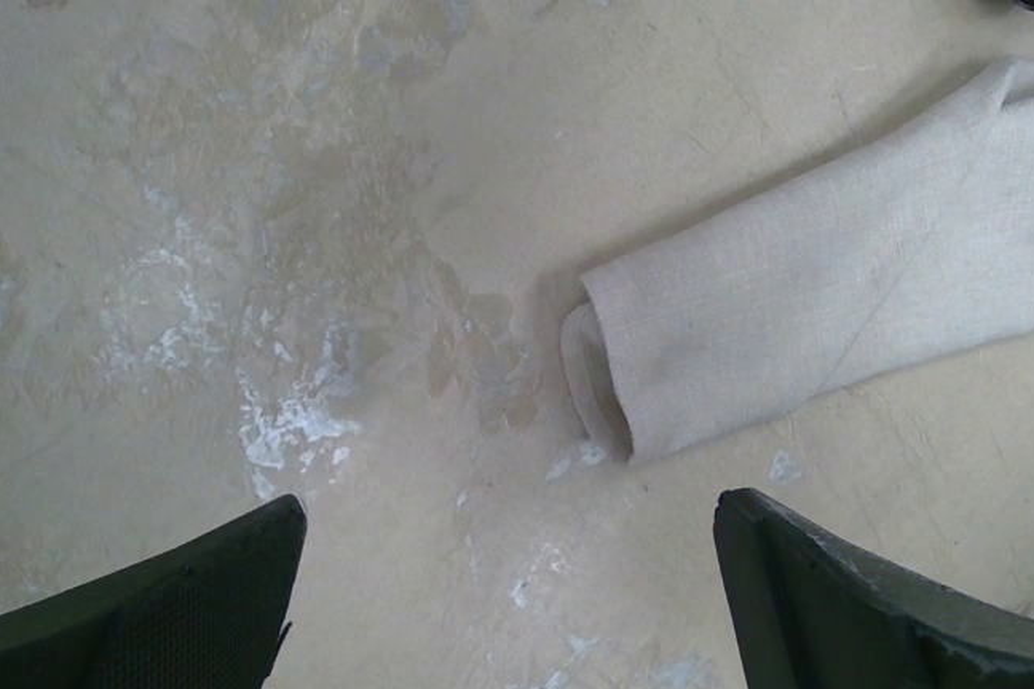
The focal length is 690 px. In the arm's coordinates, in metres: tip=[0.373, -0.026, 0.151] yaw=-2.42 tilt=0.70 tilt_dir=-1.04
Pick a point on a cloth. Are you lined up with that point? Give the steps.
Cloth: at (1012, 216)
Spot straight below the gripper: (483, 401)
Error right in the image ≈ 0.224 m
Error up in the image ≈ 0.080 m
Image right, in the arm's axes = (cos(yaw), sin(yaw)) = (cos(-2.42), sin(-2.42)) = (-0.751, -0.661)
Image up, in the arm's axes = (-sin(yaw), cos(yaw)) = (0.661, -0.751)
Move = error right × image right + error up × image up = 0.224 × (-0.751, -0.661) + 0.080 × (0.661, -0.751) = (-0.115, -0.208) m
New position = tip + move = (0.373, -0.026) + (-0.115, -0.208) = (0.258, -0.234) m
Length of the move = √((-0.115)² + (-0.208)²) = 0.238 m
Lined up (within 0.02 m)? 0.238 ≥ 0.02, so no
